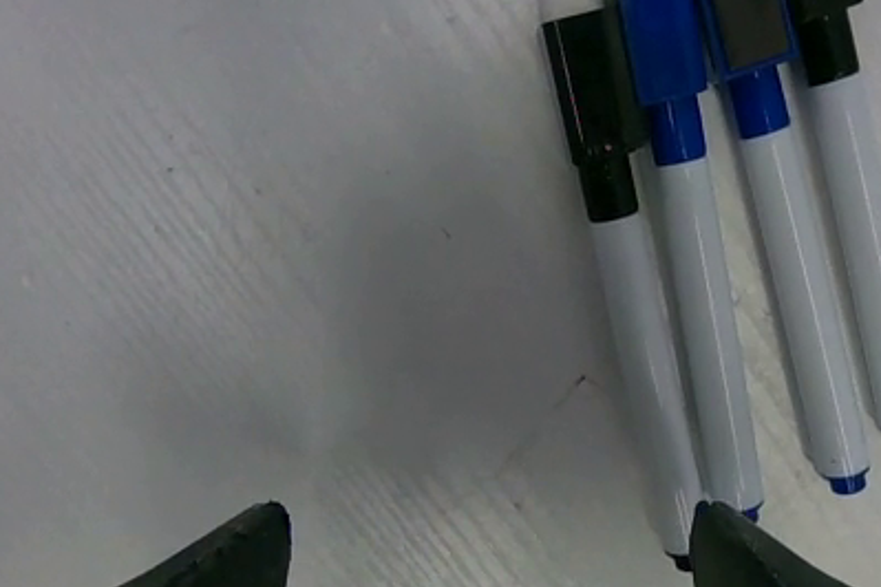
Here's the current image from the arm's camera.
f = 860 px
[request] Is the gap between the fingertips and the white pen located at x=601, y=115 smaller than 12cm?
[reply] yes
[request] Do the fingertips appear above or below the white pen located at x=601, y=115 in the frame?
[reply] below
